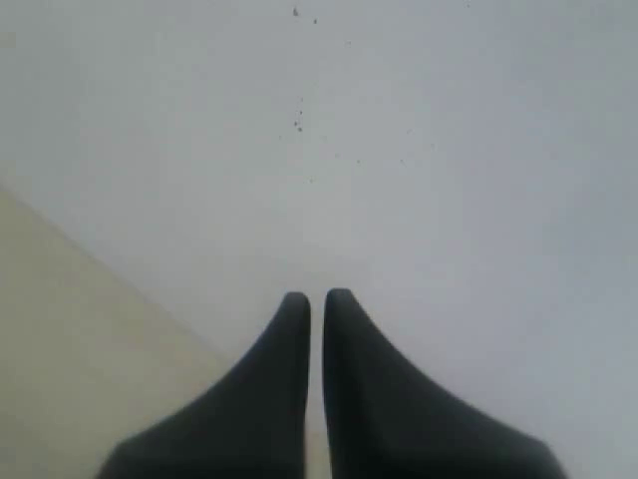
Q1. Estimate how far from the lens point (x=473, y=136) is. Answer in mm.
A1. Around 691 mm.

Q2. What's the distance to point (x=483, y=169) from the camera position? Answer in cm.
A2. It's 70 cm away.

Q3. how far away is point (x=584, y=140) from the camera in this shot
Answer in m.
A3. Maybe 0.71 m.

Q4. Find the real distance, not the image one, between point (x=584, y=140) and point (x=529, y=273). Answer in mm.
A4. They're about 209 mm apart.

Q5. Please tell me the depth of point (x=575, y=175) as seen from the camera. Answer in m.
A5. It's about 0.72 m away.

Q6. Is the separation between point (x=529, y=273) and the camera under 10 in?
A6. No.

